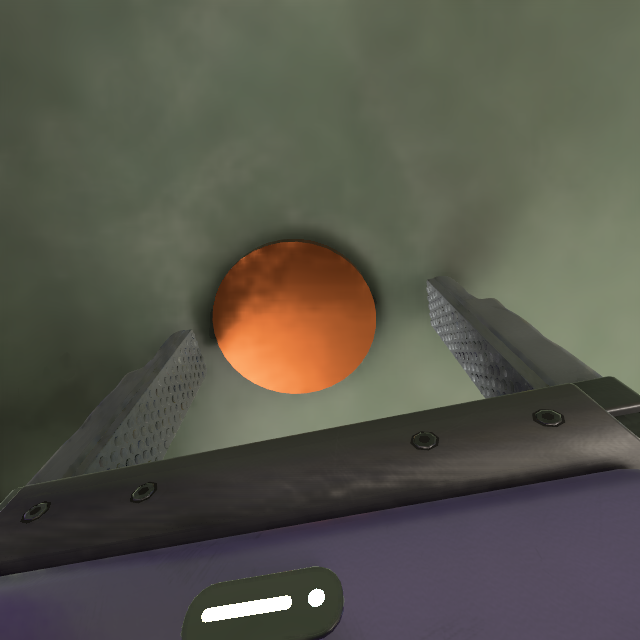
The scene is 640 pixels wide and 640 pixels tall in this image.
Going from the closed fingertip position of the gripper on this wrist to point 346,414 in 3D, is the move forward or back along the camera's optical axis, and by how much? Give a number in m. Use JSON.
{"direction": "forward", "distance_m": 0.035}

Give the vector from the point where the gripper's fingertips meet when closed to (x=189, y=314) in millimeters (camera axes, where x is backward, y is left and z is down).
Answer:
(-12, 62, -6)

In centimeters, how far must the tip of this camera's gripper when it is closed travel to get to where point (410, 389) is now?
7.0

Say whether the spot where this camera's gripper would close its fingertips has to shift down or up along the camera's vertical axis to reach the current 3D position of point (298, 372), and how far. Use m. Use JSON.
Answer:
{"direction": "down", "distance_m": 0.024}

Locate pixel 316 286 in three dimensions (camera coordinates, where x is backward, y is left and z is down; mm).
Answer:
(-184, 2, -16)

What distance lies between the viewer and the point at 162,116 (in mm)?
164

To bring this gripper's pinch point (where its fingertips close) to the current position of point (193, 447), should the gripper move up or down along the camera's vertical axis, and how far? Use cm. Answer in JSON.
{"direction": "down", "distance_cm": 7.1}

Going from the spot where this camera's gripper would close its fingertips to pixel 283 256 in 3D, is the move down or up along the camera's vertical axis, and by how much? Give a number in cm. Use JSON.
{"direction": "up", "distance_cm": 3.3}

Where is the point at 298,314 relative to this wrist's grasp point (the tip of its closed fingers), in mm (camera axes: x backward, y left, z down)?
(-4, 7, -6)

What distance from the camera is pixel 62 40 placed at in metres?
0.154

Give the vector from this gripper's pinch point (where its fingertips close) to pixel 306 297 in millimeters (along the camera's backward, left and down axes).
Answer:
(-1, 3, -14)

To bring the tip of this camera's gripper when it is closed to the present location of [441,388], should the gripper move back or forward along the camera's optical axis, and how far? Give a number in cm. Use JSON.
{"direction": "forward", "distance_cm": 2.9}

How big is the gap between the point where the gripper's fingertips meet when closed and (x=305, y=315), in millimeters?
8

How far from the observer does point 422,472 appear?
60mm

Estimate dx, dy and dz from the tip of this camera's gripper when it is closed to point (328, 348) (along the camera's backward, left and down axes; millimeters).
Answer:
(-11, -8, 11)

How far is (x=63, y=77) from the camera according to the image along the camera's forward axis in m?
0.159

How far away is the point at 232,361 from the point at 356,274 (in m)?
0.076

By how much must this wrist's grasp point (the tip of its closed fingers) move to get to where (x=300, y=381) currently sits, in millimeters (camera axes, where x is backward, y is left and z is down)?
(-18, 7, 29)

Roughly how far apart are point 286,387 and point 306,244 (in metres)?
0.076

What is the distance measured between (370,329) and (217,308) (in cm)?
7.5
